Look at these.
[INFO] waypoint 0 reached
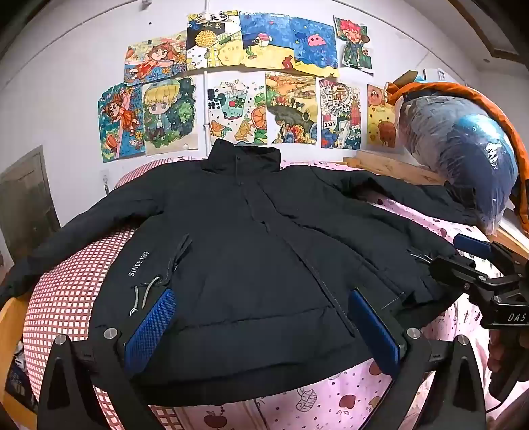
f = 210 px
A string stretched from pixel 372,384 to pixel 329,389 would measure 4.6 cm.
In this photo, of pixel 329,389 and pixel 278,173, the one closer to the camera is pixel 329,389.
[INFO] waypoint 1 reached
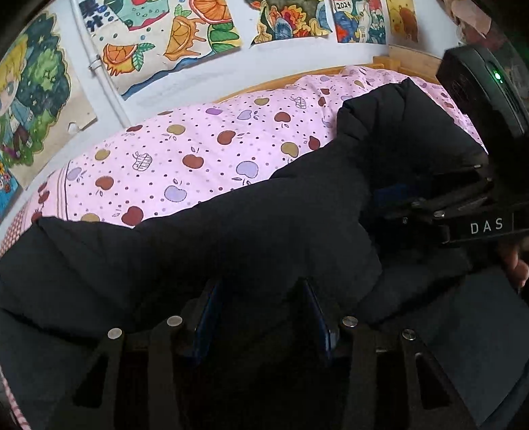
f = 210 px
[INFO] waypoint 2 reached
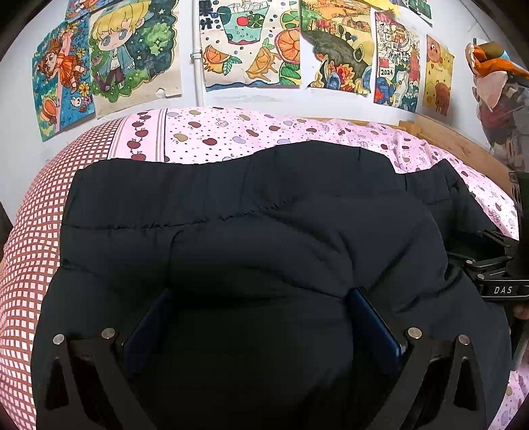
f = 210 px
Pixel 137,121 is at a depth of 24.2 cm.
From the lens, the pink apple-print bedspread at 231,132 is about 27.8 cm away.
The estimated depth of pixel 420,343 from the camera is 5.0 cm.
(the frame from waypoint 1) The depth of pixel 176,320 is 7.2 cm.
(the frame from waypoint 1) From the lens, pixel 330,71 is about 39.2 cm away.
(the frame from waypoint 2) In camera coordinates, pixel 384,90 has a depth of 53.9 cm.
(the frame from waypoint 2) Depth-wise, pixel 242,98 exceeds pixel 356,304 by 39.2 cm.
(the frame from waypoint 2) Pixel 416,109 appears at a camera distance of 60.2 cm.
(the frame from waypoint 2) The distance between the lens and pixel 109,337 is 5.3 cm.
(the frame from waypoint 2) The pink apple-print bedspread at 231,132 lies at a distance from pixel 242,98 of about 27.8 cm.
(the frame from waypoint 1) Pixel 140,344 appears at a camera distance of 5.9 cm.
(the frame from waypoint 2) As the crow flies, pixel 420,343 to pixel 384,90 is 77.2 cm.
